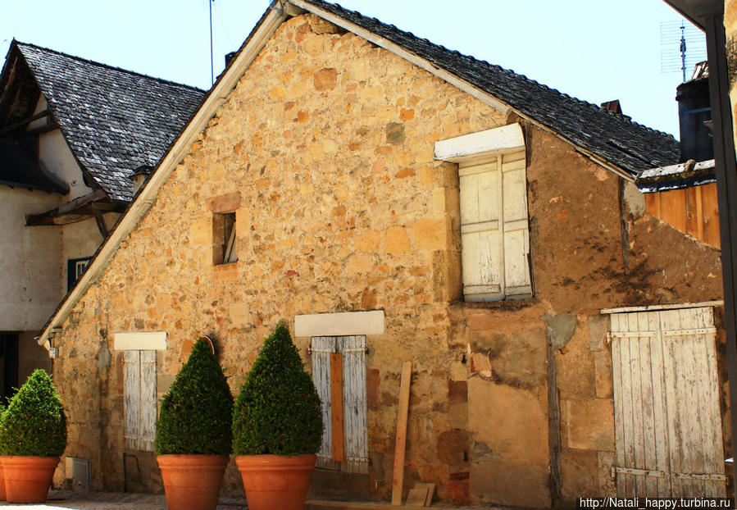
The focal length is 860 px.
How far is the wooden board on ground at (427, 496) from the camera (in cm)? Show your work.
Opposite edges: (425, 482), (425, 506)
Physical size ≈ 21.8 cm
Size in pixels = 506 - 482 = 24 px
Depth = focal length · physical size / size in pixels = 860 · 21.8 / 24 = 781.2 cm
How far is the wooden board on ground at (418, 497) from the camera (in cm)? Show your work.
Opposite edges: (406, 496), (427, 496)
Physical size ≈ 18.5 cm
Size in pixels = 427 - 406 = 21 px
Depth = focal length · physical size / size in pixels = 860 · 18.5 / 21 = 757.6 cm
